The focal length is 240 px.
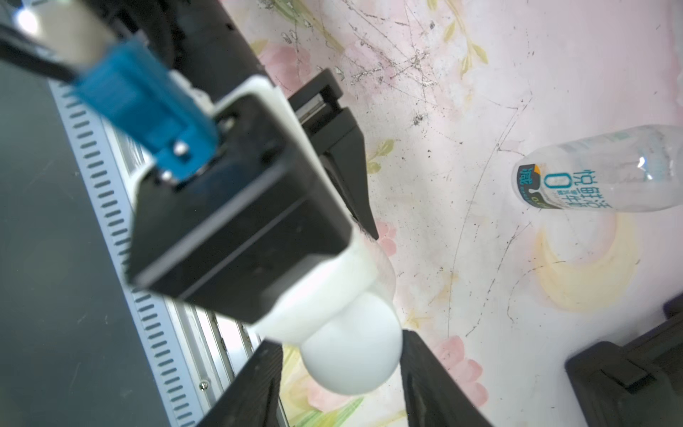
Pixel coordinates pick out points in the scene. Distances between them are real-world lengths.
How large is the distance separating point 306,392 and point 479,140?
37.6 cm

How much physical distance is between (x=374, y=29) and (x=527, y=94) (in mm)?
214

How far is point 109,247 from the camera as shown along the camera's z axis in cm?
28.2

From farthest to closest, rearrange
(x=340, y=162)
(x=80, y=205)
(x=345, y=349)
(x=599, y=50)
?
(x=599, y=50)
(x=80, y=205)
(x=340, y=162)
(x=345, y=349)

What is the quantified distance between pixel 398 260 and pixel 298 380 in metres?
0.19

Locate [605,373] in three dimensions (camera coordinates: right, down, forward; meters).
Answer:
(0.325, 0.187, 0.290)

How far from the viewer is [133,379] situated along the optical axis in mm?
288

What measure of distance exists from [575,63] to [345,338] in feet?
1.46

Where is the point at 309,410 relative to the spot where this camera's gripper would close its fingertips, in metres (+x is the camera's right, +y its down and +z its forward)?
(-0.038, 0.193, 0.213)

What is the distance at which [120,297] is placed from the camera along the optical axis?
28.4 centimetres

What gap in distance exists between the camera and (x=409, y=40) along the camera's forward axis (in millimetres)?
298

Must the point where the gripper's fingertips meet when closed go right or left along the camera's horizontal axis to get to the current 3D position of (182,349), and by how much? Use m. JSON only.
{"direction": "left", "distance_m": 0.191}

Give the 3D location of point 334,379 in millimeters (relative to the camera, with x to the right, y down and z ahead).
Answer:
(-1, 58, 88)

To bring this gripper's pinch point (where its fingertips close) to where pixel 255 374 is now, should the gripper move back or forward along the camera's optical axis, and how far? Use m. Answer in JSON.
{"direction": "back", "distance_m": 0.023}

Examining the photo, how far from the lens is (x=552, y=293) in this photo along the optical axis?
1.064 feet

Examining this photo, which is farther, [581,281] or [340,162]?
[581,281]

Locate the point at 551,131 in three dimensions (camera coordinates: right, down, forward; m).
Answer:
(0.282, -0.094, 0.316)

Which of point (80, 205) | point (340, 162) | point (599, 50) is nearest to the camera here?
point (340, 162)

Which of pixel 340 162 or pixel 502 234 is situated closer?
pixel 340 162

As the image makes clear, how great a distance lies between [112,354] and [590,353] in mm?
609

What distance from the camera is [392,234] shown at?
0.31 m

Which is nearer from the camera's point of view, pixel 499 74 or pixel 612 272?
pixel 499 74

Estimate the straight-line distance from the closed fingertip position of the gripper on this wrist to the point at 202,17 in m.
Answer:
0.14

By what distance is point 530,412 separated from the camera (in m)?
0.33

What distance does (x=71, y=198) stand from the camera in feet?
0.91

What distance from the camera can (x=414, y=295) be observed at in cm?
31.1

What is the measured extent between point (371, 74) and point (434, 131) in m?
0.10
